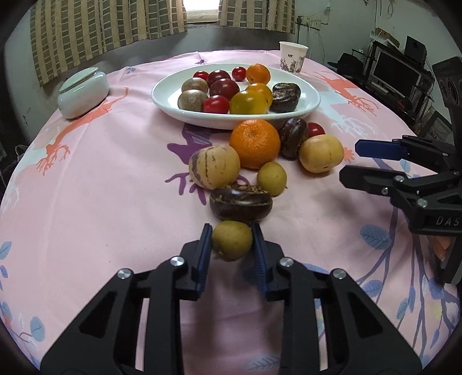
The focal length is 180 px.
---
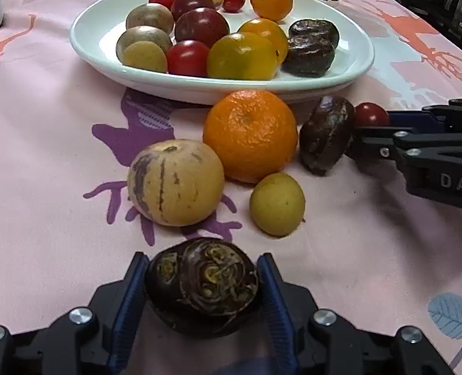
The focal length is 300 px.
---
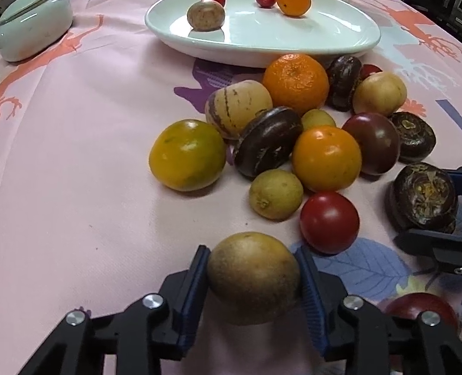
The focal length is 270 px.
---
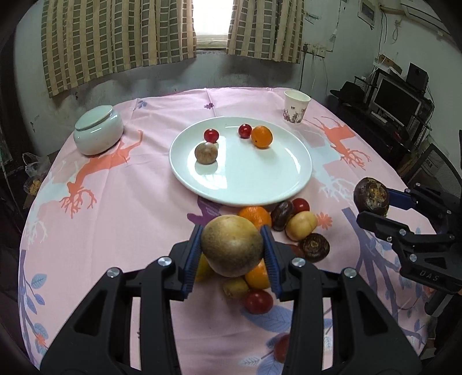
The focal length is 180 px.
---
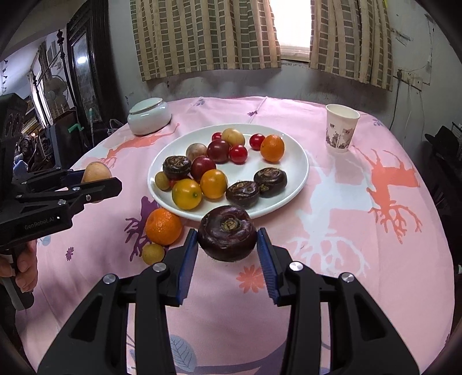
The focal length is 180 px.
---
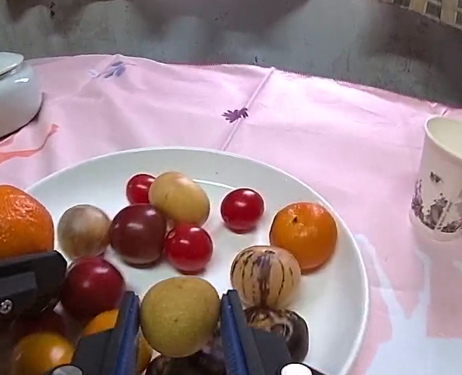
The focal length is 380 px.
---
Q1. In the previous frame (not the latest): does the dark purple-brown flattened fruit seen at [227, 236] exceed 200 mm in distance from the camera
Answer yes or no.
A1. No

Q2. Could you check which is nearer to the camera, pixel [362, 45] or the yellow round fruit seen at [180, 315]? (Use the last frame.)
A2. yellow round fruit seen at [180, 315]

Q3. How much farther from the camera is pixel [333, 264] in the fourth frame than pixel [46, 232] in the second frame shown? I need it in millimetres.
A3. 78

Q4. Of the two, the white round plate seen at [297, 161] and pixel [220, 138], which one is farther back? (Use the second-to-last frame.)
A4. pixel [220, 138]

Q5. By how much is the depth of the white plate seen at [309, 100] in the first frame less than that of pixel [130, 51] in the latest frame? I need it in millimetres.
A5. 807

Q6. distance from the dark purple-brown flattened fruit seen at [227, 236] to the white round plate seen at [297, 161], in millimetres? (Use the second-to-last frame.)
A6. 207

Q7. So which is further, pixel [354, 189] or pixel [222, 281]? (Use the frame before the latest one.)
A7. pixel [354, 189]

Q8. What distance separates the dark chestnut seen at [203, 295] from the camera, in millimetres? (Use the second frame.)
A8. 97

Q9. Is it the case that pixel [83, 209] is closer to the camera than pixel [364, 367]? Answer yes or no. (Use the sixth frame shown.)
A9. No

